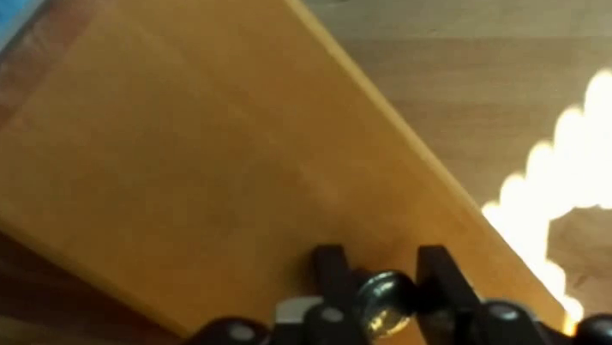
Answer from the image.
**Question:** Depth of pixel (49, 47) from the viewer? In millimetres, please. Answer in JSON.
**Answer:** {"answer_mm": 119}

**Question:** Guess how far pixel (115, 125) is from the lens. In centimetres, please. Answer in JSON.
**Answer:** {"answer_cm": 12.9}

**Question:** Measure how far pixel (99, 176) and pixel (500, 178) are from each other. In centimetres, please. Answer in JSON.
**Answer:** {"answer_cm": 34.3}

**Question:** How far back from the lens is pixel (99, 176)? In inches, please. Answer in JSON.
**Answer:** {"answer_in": 5.2}

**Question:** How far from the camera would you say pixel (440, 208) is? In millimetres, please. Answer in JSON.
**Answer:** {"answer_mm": 180}

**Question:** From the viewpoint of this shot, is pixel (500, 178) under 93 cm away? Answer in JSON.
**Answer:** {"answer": true}

